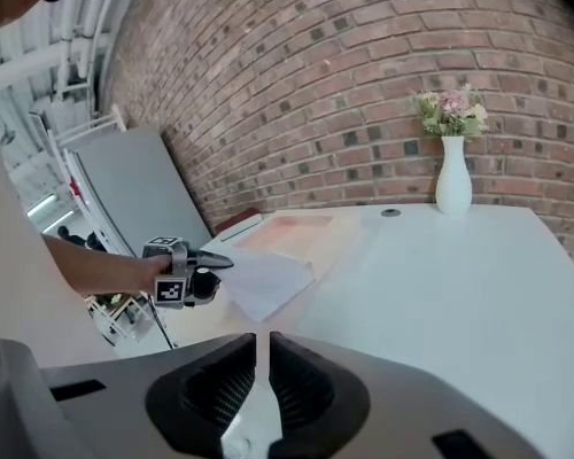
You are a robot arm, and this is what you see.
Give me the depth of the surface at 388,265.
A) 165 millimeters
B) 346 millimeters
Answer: B
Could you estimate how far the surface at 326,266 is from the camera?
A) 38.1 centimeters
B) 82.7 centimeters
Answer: A
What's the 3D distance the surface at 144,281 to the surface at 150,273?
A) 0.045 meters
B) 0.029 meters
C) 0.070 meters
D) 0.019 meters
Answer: D
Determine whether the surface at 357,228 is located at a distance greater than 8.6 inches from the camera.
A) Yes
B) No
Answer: A
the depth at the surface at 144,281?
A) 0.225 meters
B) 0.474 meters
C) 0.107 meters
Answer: A
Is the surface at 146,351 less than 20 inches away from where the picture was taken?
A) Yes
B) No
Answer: B
